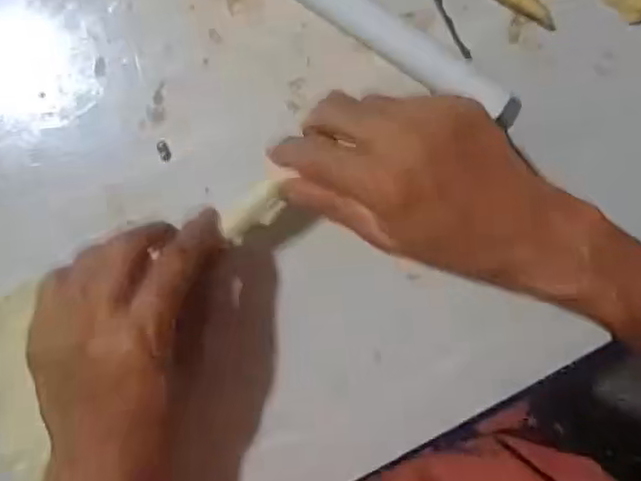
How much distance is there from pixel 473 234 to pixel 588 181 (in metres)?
0.16

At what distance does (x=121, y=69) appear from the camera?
38.7 cm

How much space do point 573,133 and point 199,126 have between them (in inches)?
9.20

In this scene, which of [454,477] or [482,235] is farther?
[454,477]

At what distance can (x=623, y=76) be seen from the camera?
0.40 m

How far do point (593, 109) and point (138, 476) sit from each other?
0.33m

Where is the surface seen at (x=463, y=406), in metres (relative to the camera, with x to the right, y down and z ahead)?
(0.098, 0.112, 0.462)

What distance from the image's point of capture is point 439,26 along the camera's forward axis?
391 millimetres

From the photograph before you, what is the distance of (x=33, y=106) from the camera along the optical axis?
0.39 meters

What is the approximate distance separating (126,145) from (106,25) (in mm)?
74

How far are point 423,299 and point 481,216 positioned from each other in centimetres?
18.4

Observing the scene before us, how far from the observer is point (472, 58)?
1.300ft

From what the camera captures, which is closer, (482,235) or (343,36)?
(482,235)

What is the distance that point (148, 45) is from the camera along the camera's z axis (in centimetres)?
38.6

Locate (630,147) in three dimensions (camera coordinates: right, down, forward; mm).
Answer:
(194, -59, 408)

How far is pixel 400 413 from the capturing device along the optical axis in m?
0.46

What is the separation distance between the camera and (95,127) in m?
0.39

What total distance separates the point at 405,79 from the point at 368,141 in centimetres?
11.0

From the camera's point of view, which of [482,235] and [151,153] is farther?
[151,153]

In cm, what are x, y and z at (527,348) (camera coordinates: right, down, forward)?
(14.1, 7.2, 45.7)

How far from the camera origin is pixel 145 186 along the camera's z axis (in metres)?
0.40
